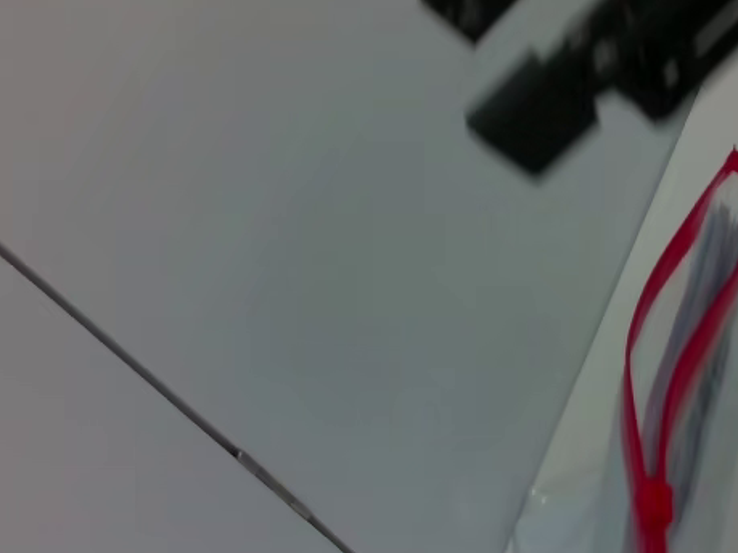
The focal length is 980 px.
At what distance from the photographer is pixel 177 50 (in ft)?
1.194

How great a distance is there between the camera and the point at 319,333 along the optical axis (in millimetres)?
402

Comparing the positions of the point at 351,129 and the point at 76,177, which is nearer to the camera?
the point at 76,177

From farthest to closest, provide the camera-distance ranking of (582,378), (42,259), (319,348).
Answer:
(582,378) → (319,348) → (42,259)

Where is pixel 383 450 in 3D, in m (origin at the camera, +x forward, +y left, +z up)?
(0.422, -0.006, -0.076)

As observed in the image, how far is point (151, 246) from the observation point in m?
0.351

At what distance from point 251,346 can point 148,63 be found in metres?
0.112

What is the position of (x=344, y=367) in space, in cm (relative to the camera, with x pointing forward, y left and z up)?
(41.0, 1.0, -3.8)

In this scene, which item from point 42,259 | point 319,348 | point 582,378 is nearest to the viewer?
point 42,259

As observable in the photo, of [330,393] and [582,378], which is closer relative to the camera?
[330,393]

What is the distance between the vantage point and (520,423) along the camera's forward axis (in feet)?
1.607

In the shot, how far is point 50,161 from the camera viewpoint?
0.327 metres

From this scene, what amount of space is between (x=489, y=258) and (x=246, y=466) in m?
0.172

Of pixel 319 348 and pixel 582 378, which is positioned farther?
pixel 582 378

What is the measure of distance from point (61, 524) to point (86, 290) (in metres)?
0.078

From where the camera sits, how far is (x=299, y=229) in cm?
39.9

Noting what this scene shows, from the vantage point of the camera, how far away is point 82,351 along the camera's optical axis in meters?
0.330

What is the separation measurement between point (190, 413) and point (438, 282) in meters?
0.145

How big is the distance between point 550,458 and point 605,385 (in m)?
0.049

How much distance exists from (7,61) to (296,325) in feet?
0.477

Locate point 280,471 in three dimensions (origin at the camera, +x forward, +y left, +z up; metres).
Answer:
(0.383, 0.035, -0.077)

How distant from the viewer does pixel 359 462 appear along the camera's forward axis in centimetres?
41.2

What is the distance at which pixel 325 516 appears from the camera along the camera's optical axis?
1.305 feet
